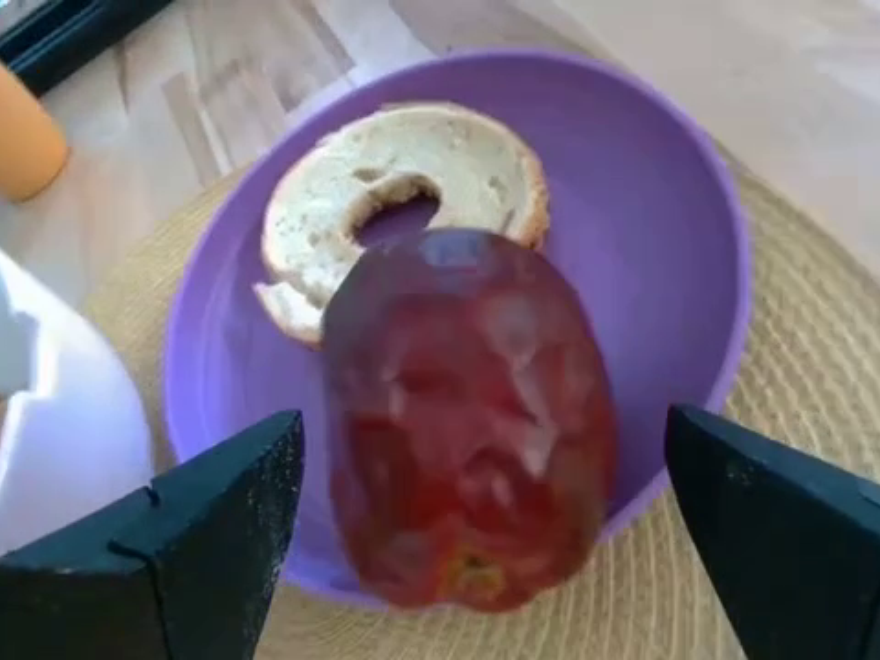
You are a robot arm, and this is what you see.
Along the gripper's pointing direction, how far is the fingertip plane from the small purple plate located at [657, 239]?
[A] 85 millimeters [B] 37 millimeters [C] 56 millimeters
A
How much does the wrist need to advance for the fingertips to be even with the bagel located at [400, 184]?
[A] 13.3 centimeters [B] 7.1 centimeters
A
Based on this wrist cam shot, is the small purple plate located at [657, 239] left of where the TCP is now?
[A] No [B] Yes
A
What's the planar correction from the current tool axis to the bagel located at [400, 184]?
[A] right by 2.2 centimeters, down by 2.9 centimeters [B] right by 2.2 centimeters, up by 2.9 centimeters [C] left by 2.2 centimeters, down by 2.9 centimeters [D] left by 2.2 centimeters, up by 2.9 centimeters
D
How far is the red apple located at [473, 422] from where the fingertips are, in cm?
0.4 centimeters.
